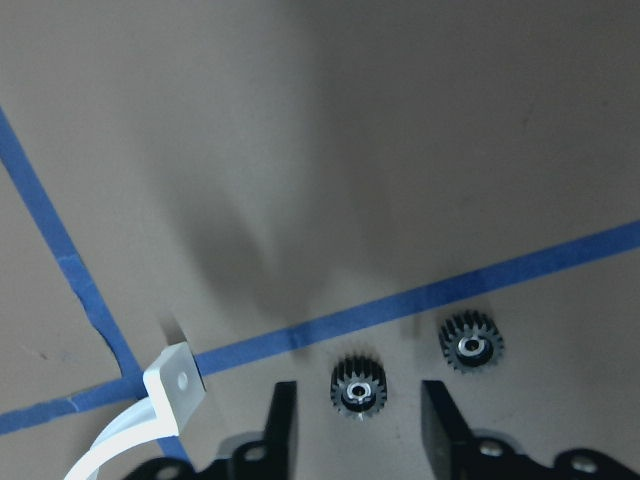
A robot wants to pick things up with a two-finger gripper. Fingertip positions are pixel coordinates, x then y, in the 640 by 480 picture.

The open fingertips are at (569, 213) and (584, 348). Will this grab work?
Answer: No

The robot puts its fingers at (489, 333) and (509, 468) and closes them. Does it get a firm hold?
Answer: No

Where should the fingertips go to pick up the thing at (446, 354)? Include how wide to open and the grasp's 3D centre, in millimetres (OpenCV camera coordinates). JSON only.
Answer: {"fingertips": [[413, 361], [525, 314]], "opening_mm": 44, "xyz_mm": [54, 36, 172]}

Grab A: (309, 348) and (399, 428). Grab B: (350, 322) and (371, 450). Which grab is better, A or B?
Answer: A

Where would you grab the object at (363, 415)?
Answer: [[303, 387], [414, 386]]

